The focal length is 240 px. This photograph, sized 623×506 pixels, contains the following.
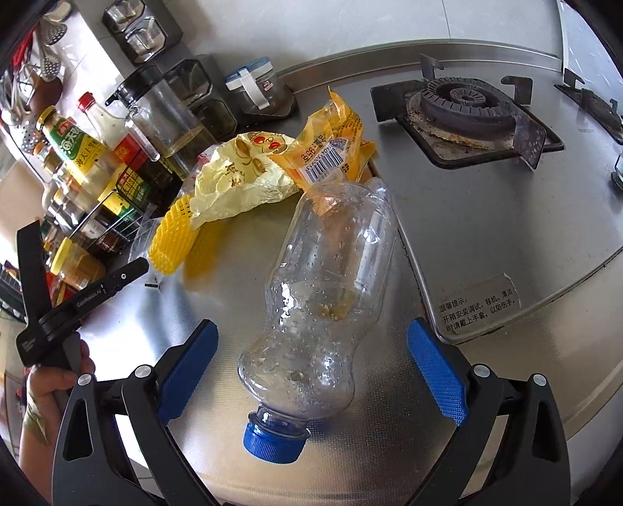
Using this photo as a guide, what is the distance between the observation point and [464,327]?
107 millimetres

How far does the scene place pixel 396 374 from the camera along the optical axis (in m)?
0.12

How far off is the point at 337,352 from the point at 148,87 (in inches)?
13.21

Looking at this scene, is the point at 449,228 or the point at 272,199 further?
the point at 272,199

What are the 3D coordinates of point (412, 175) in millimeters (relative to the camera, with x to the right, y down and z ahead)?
(82, -66, 175)

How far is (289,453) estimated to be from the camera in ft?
0.27

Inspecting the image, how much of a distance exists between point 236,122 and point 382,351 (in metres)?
0.41

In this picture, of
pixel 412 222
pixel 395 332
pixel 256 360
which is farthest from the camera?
pixel 412 222

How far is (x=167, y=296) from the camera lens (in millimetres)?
218

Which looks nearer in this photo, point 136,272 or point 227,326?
point 227,326

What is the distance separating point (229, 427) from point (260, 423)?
0.225 ft

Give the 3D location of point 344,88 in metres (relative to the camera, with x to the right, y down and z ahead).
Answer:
(0.054, -0.270, 0.315)

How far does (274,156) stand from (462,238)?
5.21 inches

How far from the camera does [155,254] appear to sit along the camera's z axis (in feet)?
0.64

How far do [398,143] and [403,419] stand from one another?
0.735ft

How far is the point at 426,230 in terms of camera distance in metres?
0.15

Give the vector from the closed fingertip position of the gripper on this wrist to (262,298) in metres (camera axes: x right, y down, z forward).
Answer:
(-0.038, -0.005, 0.047)

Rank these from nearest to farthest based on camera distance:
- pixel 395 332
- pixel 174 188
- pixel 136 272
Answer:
pixel 395 332 < pixel 136 272 < pixel 174 188

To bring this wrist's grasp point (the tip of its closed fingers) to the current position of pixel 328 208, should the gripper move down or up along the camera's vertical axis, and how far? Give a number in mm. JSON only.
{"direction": "up", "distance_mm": 60}

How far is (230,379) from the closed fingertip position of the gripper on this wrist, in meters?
0.08

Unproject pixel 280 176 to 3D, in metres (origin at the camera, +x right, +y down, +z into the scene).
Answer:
(-0.026, -0.068, 0.198)

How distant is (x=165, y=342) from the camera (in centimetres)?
18.8

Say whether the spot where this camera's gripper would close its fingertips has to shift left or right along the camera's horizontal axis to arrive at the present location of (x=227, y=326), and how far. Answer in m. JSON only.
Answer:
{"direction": "left", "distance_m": 0.066}

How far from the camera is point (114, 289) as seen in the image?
160 millimetres

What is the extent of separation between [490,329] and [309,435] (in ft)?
0.37

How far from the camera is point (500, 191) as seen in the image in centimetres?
13.8

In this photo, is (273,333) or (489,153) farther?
(489,153)
